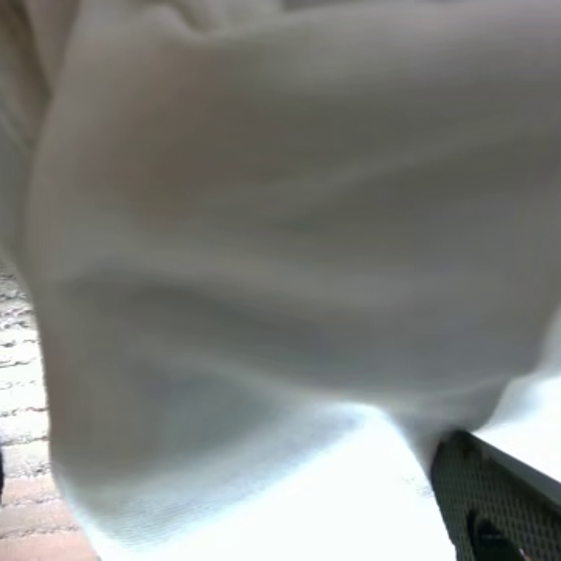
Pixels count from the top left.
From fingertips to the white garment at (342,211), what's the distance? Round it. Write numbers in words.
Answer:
five centimetres
